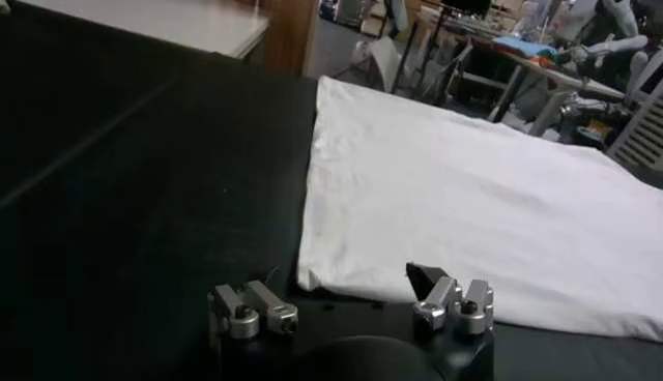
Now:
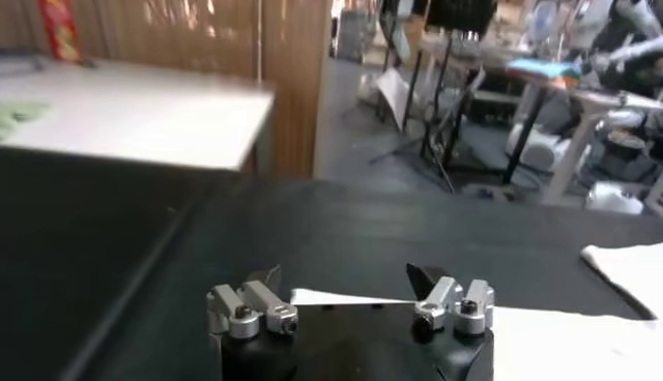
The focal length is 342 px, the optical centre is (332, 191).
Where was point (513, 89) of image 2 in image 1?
[500, 76]
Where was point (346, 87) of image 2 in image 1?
[341, 52]
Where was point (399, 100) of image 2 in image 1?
[389, 68]
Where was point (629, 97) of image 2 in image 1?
[592, 80]
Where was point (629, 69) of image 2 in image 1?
[607, 65]
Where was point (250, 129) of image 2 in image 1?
[244, 37]
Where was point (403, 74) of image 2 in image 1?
[397, 44]
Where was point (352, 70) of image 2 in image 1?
[349, 36]
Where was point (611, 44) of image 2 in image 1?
[594, 39]
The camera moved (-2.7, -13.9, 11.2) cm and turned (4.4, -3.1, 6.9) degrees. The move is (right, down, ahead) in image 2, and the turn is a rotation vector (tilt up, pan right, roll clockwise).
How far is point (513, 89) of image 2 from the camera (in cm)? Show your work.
Match in image 1: (500, 76)
Lens distortion: small
Without the rotation = (500, 76) rotated by (-4.4, 3.1, -6.9) degrees = (505, 82)
Shift in x = 505 - 513 = -8 px, too small to triangulate
Estimated depth: about 368.9 cm
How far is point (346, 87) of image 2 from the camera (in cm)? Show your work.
Match in image 1: (341, 52)
Lens distortion: small
Without the rotation = (341, 52) rotated by (-4.4, 3.1, -6.9) degrees = (344, 80)
Shift in y = 80 - 87 = -7 px, too small to triangulate
Estimated depth: about 430.1 cm
